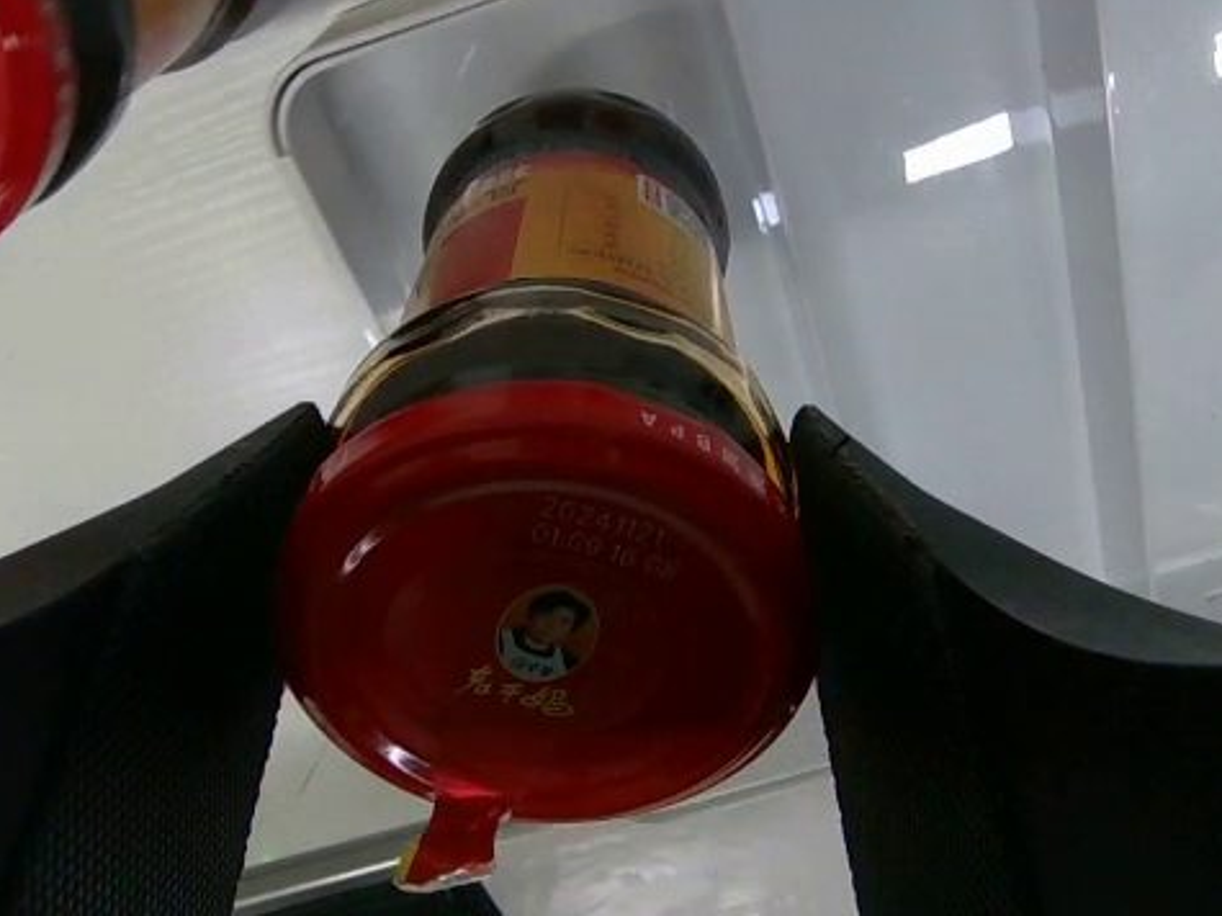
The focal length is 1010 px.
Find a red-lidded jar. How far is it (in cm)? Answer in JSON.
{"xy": [546, 587], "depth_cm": 11.4}
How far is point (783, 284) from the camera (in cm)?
28.7
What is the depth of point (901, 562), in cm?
9.2
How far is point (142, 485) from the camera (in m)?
0.31
